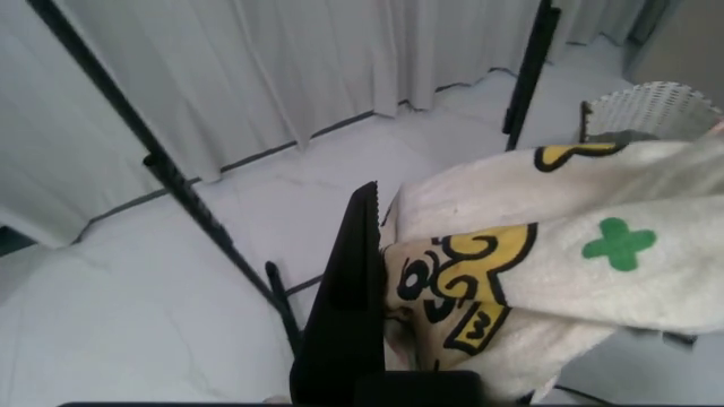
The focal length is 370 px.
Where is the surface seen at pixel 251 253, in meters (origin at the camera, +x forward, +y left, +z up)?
(1.290, 0.378, -0.170)

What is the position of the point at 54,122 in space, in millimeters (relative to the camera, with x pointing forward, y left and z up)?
(1129, 947, 259)

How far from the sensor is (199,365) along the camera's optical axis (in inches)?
42.97

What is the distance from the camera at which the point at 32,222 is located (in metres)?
1.226

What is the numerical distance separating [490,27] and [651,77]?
70.9 cm

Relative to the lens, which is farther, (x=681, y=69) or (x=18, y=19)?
(x=681, y=69)

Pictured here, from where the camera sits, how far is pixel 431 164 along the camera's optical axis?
144.0 cm

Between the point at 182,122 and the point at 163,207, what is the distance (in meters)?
0.364

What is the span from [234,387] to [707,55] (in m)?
1.958

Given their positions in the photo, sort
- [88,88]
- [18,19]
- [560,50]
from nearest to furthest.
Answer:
[18,19]
[88,88]
[560,50]

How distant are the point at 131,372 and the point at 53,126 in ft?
2.633

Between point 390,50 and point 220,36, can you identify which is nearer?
point 220,36

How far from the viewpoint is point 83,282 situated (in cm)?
128.7

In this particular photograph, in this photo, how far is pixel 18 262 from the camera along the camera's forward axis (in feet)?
4.441

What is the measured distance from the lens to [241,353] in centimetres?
110.1

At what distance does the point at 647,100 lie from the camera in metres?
0.983

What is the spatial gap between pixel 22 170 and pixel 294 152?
902mm

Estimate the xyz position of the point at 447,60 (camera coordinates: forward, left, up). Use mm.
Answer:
(1526, -369, 607)

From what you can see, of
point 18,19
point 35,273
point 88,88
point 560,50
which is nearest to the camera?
point 18,19

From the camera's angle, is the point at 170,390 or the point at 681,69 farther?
the point at 681,69

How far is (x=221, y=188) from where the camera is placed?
1.471 meters

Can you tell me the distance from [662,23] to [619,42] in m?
0.345

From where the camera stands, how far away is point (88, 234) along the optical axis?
4.595ft
